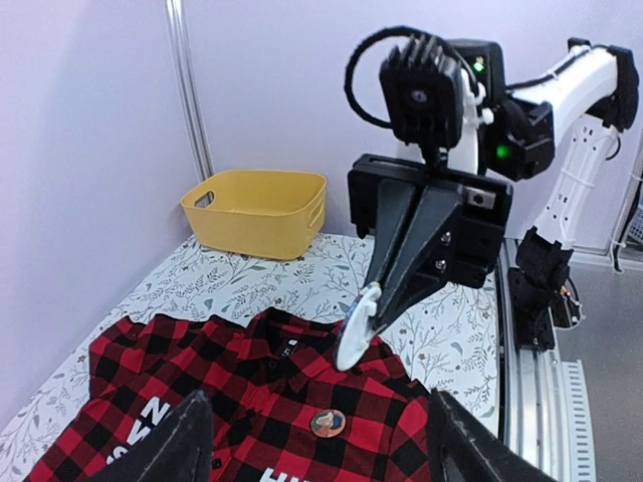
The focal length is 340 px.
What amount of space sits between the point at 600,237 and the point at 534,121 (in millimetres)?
574

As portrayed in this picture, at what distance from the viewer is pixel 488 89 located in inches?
8.43

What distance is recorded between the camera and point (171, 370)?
46.2cm

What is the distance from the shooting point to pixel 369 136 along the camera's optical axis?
0.690m

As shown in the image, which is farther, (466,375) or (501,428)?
(466,375)

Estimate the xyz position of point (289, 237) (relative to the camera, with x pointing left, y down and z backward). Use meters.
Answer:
(0.055, 0.003, -0.659)

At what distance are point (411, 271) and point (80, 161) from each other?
0.632 m

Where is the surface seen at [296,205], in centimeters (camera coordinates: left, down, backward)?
(5.3, -7.6, -83.8)

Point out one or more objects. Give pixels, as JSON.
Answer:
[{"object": "yellow basket", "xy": [256, 211]}]

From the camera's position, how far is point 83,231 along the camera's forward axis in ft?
1.805

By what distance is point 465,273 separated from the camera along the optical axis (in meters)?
0.197

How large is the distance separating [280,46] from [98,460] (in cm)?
80.1

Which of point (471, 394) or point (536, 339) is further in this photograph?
point (536, 339)

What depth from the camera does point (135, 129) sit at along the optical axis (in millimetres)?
638

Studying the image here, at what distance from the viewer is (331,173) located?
0.773 metres

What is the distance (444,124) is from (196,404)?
150 mm

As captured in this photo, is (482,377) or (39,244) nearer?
(482,377)

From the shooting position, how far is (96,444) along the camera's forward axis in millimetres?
357
